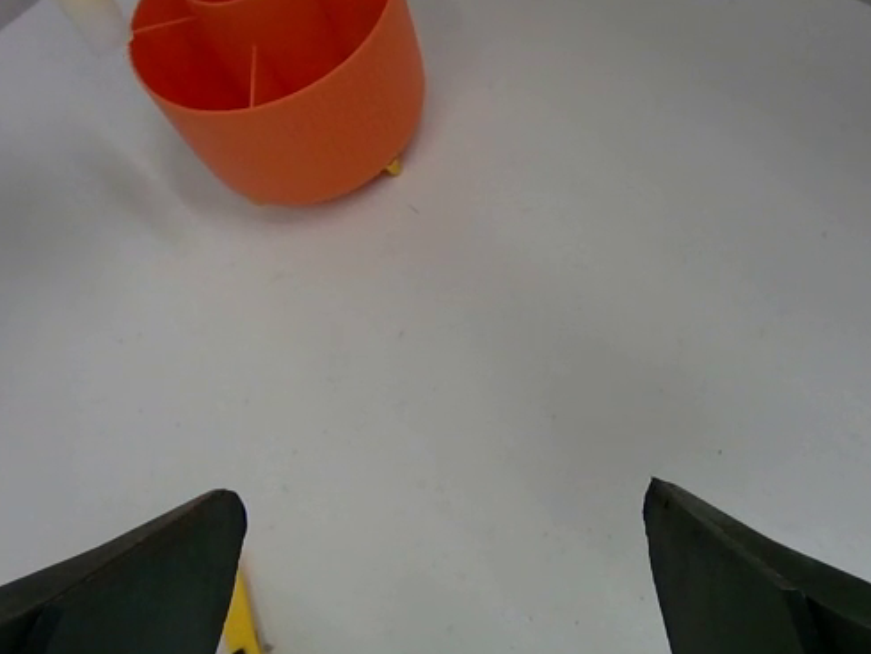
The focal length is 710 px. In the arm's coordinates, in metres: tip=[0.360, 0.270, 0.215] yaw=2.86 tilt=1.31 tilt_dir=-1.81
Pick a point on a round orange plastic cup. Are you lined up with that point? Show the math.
Round orange plastic cup: pixel (253, 82)
Spot straight below the gripper: (526, 627)
Error right in the image ≈ -0.114 m
Error up in the image ≈ 0.246 m
Image right, in the arm's axes = (cos(yaw), sin(yaw)) = (cos(2.86), sin(2.86)) = (-0.961, 0.278)
Image up, in the arm's axes = (-sin(yaw), cos(yaw)) = (-0.278, -0.961)
Move = error right * image right + error up * image up = -0.114 * (-0.961, 0.278) + 0.246 * (-0.278, -0.961) = (0.041, -0.268) m
New position = tip + move = (0.360, 0.270) + (0.041, -0.268) = (0.401, 0.002) m
Distance to move = sqrt(0.041^2 + (-0.268)^2) = 0.271 m
Lined up (within 0.02 m)? 0.271 >= 0.02, so no
